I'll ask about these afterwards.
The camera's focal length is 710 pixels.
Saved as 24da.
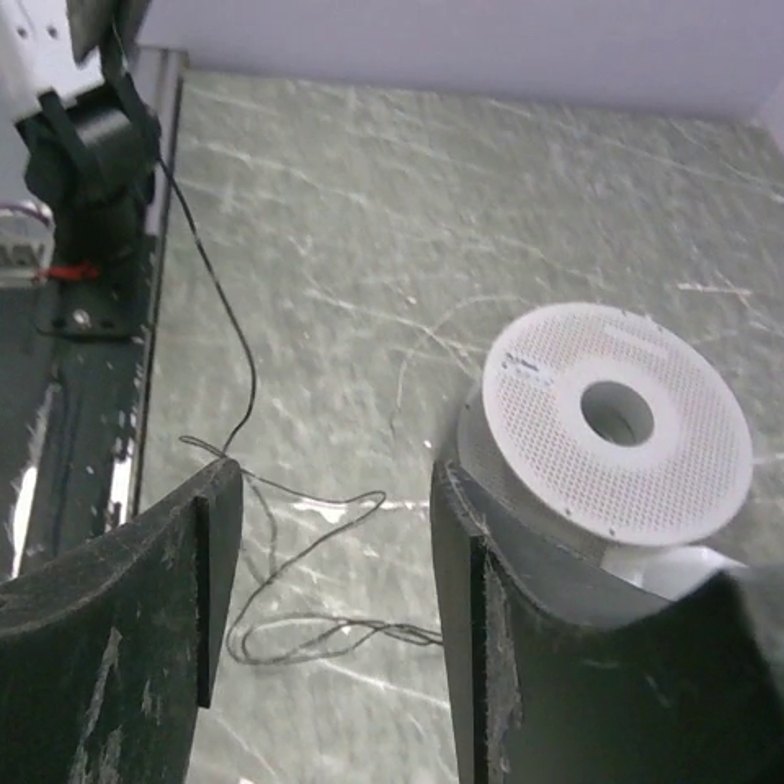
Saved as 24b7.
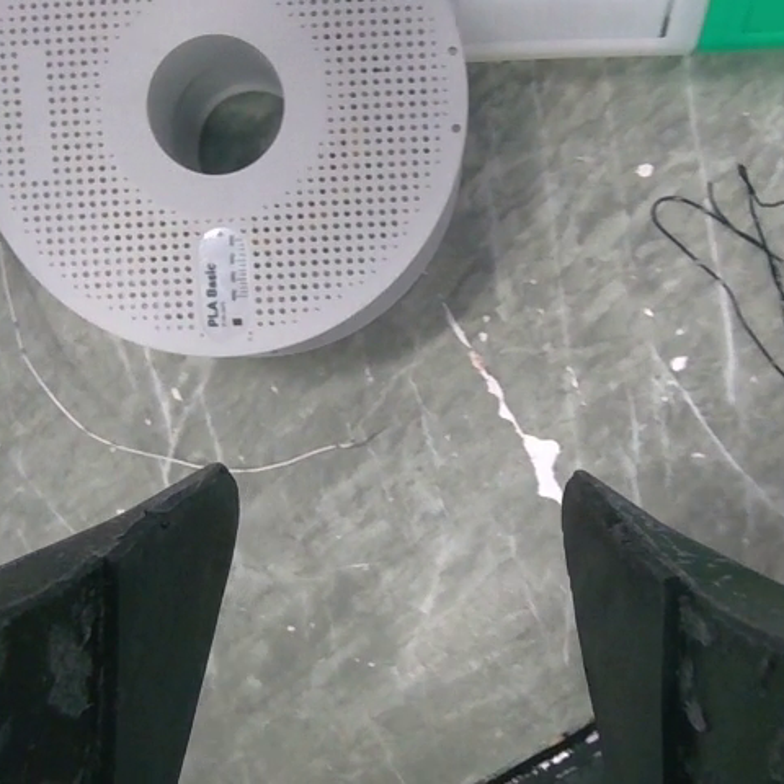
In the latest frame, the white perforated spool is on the left.
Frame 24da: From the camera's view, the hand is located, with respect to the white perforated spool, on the left.
